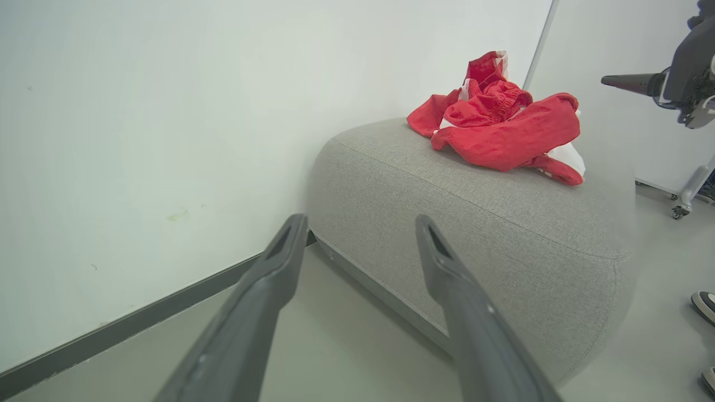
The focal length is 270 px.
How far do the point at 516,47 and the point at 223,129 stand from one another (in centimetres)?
135.3

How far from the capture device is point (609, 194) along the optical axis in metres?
0.42

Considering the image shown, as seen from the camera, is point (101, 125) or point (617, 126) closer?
point (101, 125)

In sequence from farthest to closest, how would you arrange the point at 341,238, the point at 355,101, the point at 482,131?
1. the point at 355,101
2. the point at 341,238
3. the point at 482,131

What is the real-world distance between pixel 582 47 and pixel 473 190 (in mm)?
1281

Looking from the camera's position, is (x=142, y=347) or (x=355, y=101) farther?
(x=355, y=101)

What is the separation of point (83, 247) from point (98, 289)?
0.286ft

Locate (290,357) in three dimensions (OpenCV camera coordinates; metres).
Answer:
(-0.128, 0.271, 0.508)

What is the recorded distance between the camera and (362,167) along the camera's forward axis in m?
0.49

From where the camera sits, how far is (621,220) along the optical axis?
37.2cm

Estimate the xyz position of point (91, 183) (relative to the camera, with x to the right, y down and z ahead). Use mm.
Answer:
(-368, -42, 357)

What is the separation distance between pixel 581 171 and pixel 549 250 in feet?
0.61

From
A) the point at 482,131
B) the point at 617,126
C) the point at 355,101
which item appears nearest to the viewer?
the point at 482,131

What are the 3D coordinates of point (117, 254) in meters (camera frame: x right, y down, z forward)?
(-0.390, 0.066, 0.423)

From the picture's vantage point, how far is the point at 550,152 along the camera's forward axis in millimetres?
435

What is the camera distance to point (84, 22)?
0.28 metres

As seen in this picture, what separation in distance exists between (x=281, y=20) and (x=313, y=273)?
53.1cm

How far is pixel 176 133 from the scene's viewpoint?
408 millimetres

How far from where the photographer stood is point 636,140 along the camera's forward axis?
109.2 centimetres

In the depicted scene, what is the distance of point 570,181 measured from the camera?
401mm

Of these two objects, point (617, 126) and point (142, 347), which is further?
point (617, 126)

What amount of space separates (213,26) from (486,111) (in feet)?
1.45

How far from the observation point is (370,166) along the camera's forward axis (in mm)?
479
